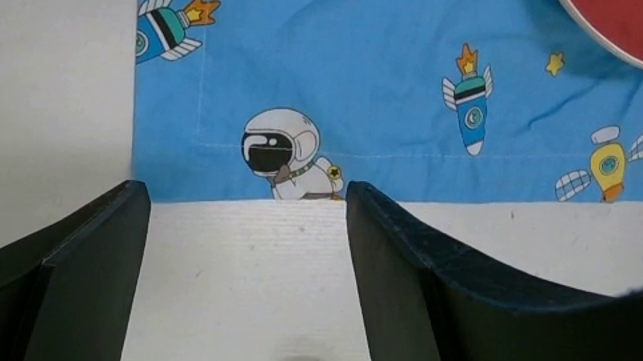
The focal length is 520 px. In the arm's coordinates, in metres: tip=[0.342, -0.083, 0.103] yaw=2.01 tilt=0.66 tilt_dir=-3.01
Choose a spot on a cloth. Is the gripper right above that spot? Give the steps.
Cloth: pixel (344, 25)
Where the gripper would land: (204, 120)
Error right in the image ≈ 0.064 m
Error up in the image ≈ 0.040 m
Image right, in the arm's axes = (cos(yaw), sin(yaw)) = (cos(2.01), sin(2.01)) = (-0.425, 0.905)
Image up, in the arm's axes = (-sin(yaw), cos(yaw)) = (-0.905, -0.425)
Move = error right * image right + error up * image up = 0.064 * (-0.425, 0.905) + 0.040 * (-0.905, -0.425) = (-0.063, 0.041) m
New position = tip + move = (0.342, -0.083) + (-0.063, 0.041) = (0.279, -0.042) m
Distance to move = sqrt((-0.063)^2 + 0.041^2) = 0.075 m
Lined up (within 0.02 m)? 0.075 >= 0.02, so no
